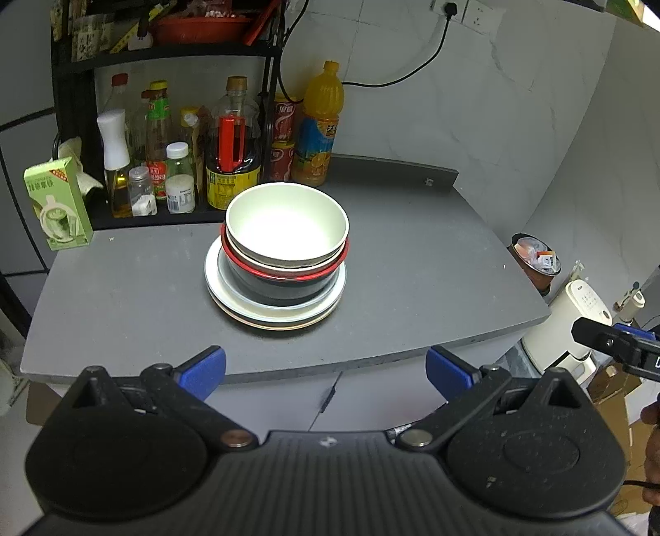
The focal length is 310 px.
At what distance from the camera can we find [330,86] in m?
0.518

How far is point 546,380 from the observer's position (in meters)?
0.077

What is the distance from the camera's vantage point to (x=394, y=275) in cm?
52.8

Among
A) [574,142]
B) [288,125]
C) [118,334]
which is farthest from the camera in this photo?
[574,142]

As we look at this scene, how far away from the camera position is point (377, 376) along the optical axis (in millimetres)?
499

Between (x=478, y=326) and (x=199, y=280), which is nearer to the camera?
(x=199, y=280)

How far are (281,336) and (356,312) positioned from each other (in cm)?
12.1

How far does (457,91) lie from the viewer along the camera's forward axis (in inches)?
25.38

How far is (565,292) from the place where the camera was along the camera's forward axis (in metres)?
0.655

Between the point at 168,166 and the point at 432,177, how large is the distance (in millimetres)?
690

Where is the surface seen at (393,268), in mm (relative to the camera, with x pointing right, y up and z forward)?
(118, 10, 542)

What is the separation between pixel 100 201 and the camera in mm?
491

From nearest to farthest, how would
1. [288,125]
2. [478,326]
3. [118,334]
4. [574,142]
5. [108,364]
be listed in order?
[108,364]
[118,334]
[478,326]
[288,125]
[574,142]

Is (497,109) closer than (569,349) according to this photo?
No

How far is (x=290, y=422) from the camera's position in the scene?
1.888 feet

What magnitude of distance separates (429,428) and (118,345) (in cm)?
41.1

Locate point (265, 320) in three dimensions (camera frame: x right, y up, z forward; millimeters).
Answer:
(-76, -57, 364)

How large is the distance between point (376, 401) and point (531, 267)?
71.1 cm

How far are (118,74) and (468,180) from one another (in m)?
1.003

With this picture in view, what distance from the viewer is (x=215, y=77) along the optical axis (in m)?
0.498

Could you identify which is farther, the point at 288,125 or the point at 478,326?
the point at 288,125

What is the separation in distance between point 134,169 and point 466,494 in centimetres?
58.0

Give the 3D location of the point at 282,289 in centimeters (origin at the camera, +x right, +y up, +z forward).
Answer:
(-5.4, -1.8, 35.7)
